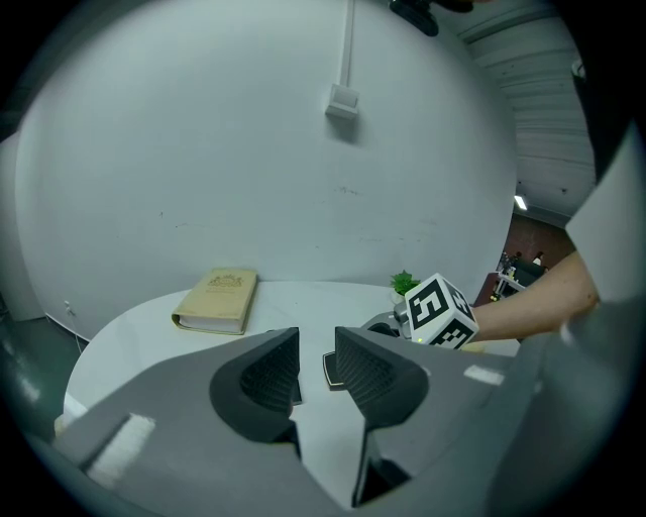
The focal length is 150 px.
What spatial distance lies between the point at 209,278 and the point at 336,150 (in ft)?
1.741

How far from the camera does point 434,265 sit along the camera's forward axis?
690 millimetres

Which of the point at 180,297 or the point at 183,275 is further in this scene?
the point at 183,275

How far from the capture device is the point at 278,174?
391 mm

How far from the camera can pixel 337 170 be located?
42.4 cm

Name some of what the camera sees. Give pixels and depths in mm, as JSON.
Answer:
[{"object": "tan book", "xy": [217, 299], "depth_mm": 308}]

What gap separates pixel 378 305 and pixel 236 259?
46.7 cm

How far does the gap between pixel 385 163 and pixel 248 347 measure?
0.590 meters

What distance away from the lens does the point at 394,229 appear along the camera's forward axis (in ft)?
1.804

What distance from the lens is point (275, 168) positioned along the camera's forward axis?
383mm

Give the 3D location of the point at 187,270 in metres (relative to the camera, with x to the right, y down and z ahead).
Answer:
(-0.443, 0.045, 0.417)

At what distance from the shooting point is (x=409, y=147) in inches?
17.41

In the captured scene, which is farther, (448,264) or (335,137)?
(448,264)

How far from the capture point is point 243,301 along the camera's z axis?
317 mm

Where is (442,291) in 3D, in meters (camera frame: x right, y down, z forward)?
(0.142, 0.040, 0.145)

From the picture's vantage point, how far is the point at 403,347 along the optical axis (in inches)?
2.46

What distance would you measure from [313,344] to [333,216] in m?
0.368

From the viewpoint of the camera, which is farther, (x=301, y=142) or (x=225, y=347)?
(x=301, y=142)
